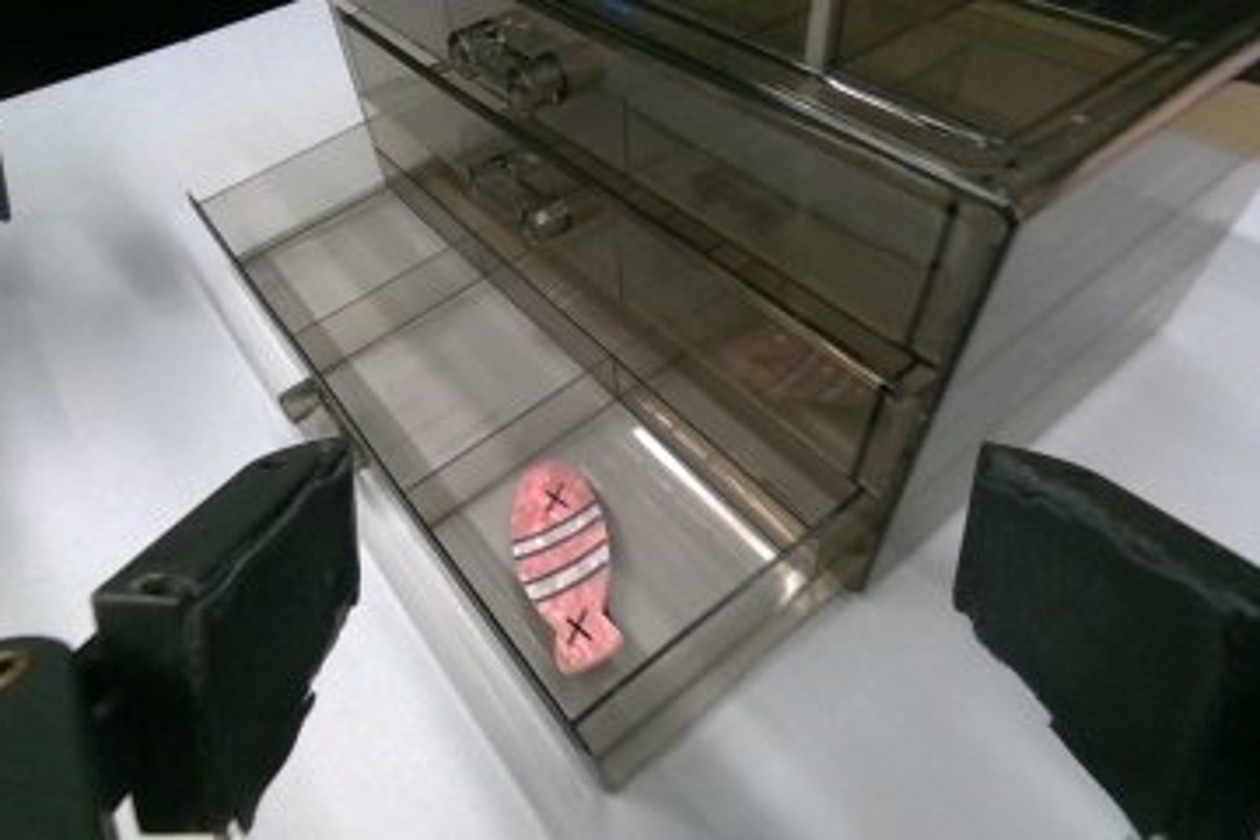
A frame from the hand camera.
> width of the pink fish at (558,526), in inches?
Just about 0.9in.
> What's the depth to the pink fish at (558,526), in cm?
It's roughly 18.9cm from the lens.
